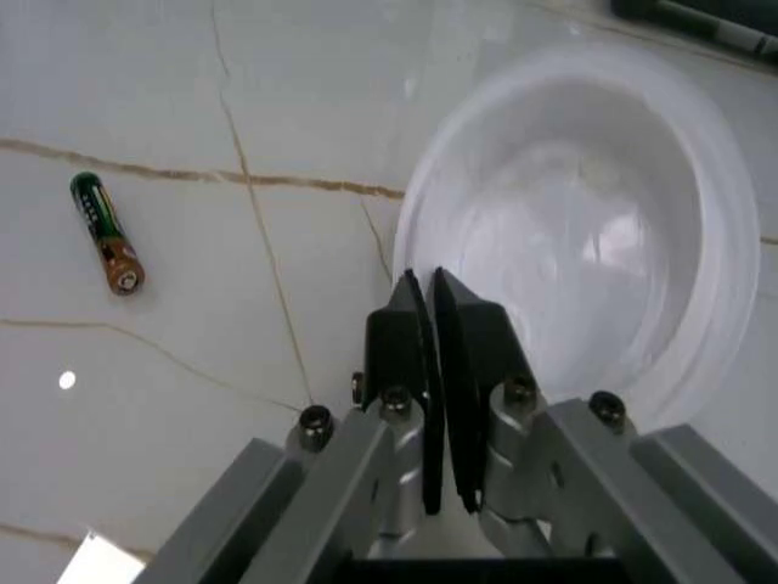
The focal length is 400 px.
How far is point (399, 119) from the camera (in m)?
0.21
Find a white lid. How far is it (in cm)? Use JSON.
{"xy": [607, 231], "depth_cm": 14.0}
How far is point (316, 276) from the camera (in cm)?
14.5
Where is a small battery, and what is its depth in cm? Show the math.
Position in the image: (107, 232)
Endpoints: (82, 171), (133, 294)
Size in pixels = √((133 − 82)² + (294 − 171)²) = 133 px
Actual size ≈ 4.4 cm
Distance from the camera = focal length × actual size ÷ size in pixels = 400 × 4.4 ÷ 133 = 13.2 cm
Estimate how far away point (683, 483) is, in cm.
6.7
